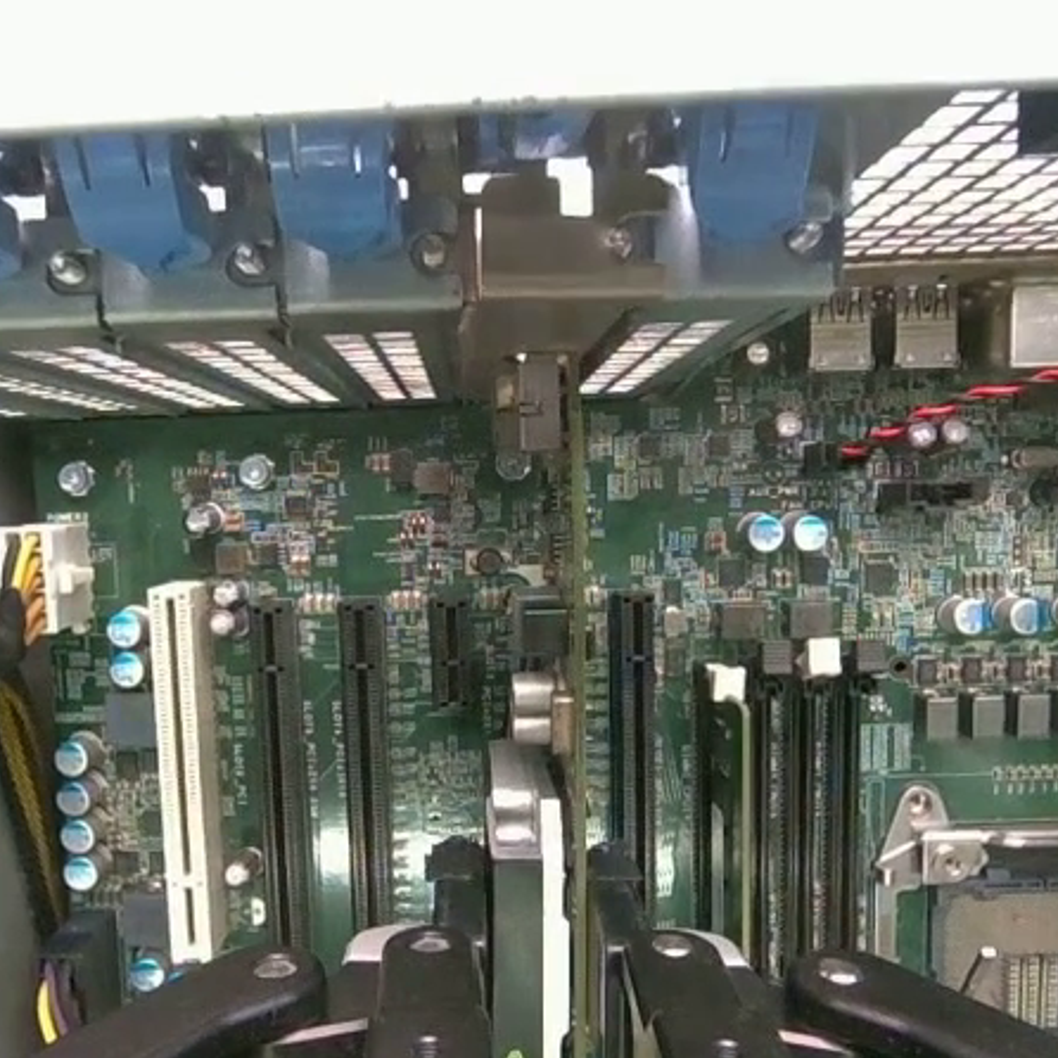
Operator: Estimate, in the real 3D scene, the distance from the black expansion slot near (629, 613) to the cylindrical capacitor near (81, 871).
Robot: I'd say 13.9 cm.
